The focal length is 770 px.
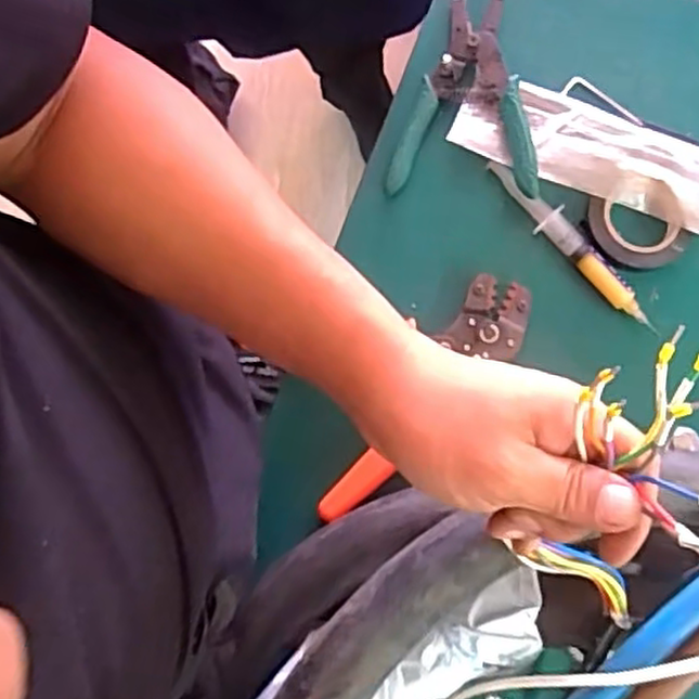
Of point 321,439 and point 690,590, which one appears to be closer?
point 690,590

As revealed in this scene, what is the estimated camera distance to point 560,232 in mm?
504

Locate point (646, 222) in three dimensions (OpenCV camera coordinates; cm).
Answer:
(20.7, -8.8, 50.0)

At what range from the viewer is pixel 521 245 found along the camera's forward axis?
0.522 meters

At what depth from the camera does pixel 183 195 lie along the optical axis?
32.6 cm

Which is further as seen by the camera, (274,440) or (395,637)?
(274,440)

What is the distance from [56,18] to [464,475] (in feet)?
0.775

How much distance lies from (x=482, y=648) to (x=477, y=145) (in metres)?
0.304

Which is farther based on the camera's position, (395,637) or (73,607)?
(395,637)

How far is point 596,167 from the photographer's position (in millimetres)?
499

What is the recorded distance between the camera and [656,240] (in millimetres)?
500

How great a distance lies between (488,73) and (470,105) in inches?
1.14

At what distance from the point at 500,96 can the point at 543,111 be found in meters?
0.035

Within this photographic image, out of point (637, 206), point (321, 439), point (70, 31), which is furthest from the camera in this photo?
point (321, 439)

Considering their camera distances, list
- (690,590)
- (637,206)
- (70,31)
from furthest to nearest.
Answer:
(637,206), (690,590), (70,31)

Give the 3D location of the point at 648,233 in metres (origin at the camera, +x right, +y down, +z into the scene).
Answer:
(0.208, -0.080, 0.500)

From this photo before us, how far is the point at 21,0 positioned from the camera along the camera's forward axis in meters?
0.273

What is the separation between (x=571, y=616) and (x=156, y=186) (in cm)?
31.9

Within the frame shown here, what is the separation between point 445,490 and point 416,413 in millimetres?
32

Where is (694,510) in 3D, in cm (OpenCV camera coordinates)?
(19.1, 8.6, 42.1)

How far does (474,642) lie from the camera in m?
0.438

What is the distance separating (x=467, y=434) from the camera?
0.303 metres

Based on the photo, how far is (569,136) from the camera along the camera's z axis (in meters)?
0.505
